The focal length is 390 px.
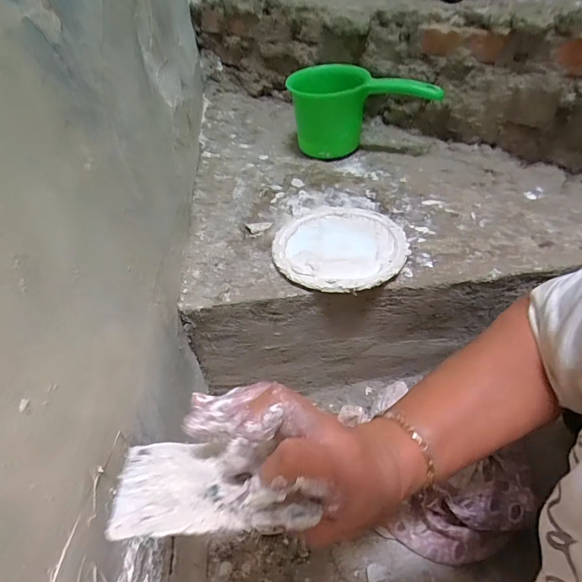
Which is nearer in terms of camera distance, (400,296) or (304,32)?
(400,296)

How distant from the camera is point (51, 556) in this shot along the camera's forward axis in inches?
7.96

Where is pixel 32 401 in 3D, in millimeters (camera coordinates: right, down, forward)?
(-132, 56, 201)

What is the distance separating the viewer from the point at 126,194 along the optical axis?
34.5cm

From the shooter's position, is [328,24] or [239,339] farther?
[328,24]

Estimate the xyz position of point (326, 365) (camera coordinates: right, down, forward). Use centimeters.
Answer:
(5.2, 11.2, 58.5)

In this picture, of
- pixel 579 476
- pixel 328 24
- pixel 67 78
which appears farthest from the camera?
pixel 328 24

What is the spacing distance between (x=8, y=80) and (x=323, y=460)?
270mm

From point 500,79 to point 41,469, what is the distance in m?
0.68

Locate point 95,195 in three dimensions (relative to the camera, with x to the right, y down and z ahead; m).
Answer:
(-0.143, -0.070, 0.289)

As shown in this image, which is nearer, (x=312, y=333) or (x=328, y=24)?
(x=312, y=333)

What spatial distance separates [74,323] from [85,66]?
0.20 metres

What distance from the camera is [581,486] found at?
22.9 centimetres

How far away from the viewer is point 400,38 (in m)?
0.62

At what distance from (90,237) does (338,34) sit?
607 millimetres

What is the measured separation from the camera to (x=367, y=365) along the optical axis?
595 mm

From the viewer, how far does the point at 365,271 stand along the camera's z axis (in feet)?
1.57

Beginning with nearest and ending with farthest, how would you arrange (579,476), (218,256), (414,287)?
(579,476) → (414,287) → (218,256)

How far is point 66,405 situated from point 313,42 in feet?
2.39

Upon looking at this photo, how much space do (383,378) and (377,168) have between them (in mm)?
348

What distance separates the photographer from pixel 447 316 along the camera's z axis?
0.53 meters

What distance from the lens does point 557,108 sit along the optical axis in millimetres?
528

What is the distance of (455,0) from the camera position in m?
0.57
